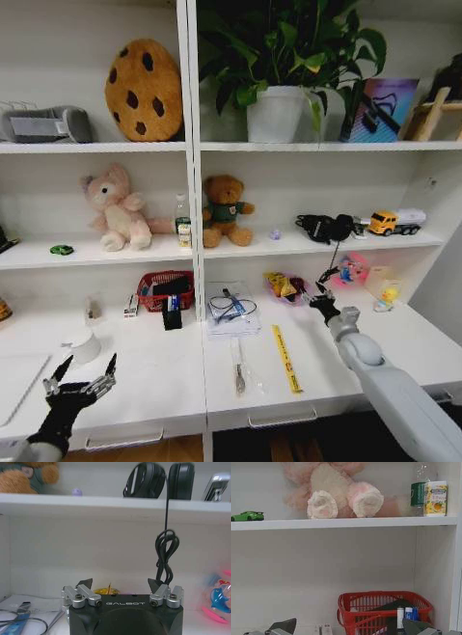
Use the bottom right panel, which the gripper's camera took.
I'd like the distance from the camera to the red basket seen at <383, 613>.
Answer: 0.556 m
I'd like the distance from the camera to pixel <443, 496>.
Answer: 0.533 m
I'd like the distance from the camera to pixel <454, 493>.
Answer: 0.510 m
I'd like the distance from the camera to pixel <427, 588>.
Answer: 0.649 m
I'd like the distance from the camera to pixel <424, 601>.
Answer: 0.650 m
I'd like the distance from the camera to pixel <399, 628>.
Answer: 0.488 m
